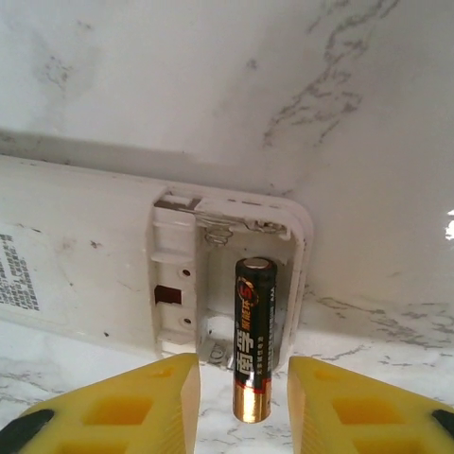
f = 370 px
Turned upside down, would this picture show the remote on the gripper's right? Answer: Yes.
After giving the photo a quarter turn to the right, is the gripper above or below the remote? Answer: Below.
